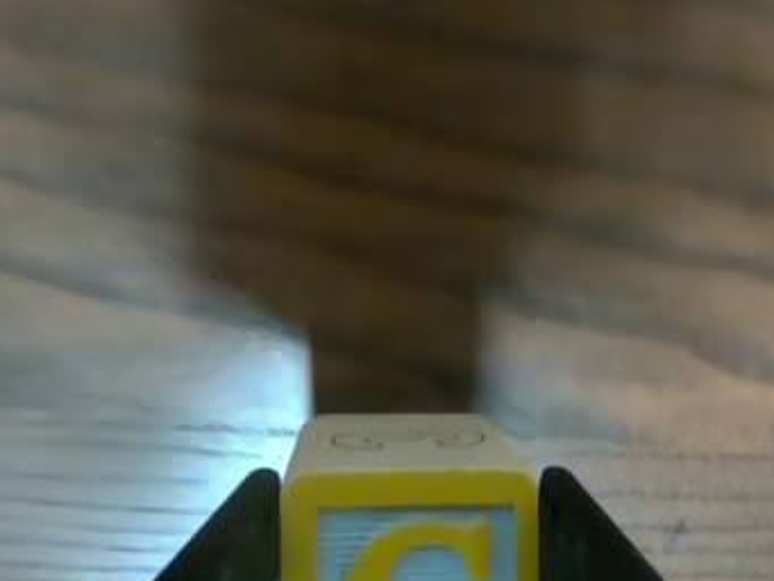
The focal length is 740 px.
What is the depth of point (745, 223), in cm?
12.1
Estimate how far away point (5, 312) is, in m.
0.114
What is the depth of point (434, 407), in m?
0.124
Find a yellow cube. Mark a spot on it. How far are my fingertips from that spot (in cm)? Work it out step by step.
Where the fingertips would meet: at (388, 513), depth ≈ 9.5 cm
Yellow cube: at (407, 504), depth ≈ 7.8 cm
Ahead = object depth − fingertip depth = 7.8 − 9.5 = -1.7 cm
Right of the fingertips ≈ 0.2 cm
Down from the fingertips ≈ -0.7 cm
Distance = √(ahead² + right² + down²) = √((-1.7)² + 0.2² + (-0.7)²) = 1.8 cm
